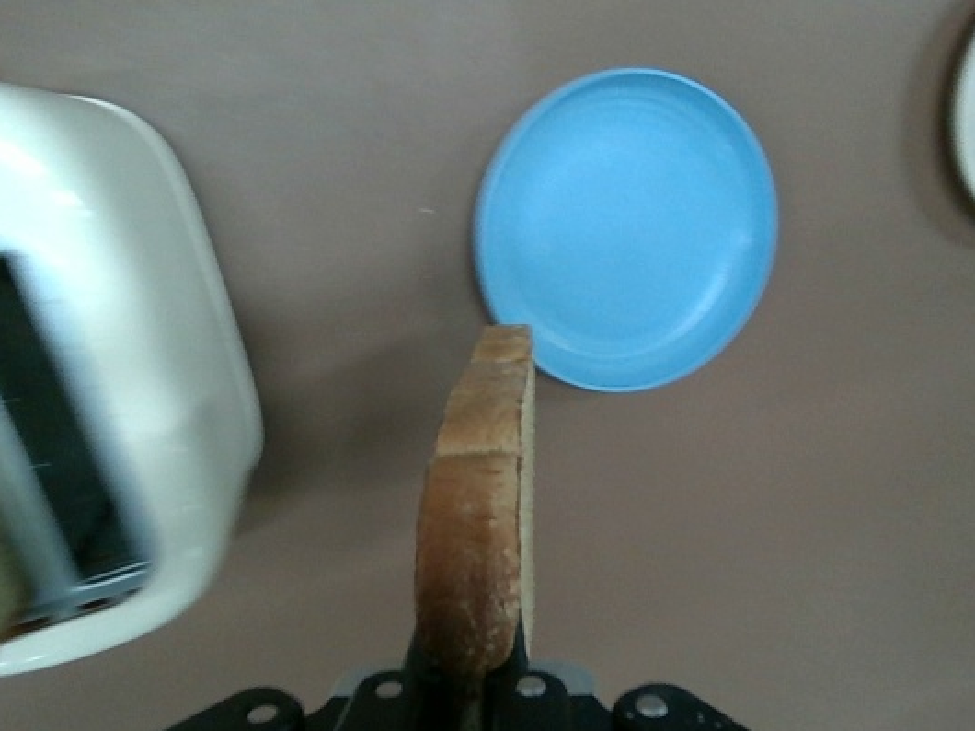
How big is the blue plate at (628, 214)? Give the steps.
Actual size ≈ 20.0 cm
Edges: (625, 69), (625, 389)
Size in the image = 389 − 69 = 320 px
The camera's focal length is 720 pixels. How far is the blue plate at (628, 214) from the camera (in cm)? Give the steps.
Depth = focal length × actual size ÷ size in the image = 720 × 20.0 ÷ 320 = 45.0 cm
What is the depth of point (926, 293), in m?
0.543
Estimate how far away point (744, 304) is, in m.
0.480
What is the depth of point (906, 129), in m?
0.503
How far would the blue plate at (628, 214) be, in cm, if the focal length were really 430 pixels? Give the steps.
Depth = focal length × actual size ÷ size in the image = 430 × 20.0 ÷ 320 = 26.9 cm
